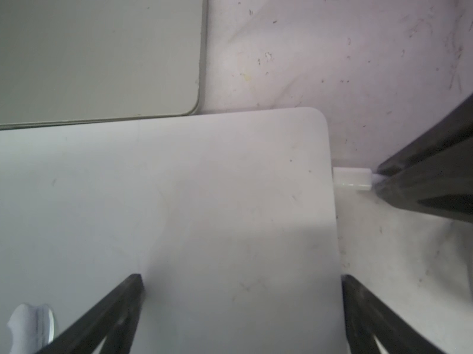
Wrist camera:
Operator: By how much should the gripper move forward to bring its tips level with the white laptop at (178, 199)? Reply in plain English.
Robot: The forward offset of the white laptop at (178, 199) from the gripper's fingertips along the approach axis is 1.9 centimetres.
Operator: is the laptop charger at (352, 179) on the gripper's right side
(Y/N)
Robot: Y
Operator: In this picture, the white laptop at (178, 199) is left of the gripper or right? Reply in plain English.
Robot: To bring the tool in line with the white laptop at (178, 199), nudge it left.
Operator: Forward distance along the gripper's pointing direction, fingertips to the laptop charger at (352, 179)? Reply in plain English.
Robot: Counting only the direction the gripper points, the laptop charger at (352, 179) is ahead of the jaw tips by 2.1 centimetres.
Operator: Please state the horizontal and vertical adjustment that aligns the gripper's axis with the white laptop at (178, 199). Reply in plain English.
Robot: To line the gripper up with the white laptop at (178, 199) in its own frame, it should move 3.2 centimetres left and 3.4 centimetres up.
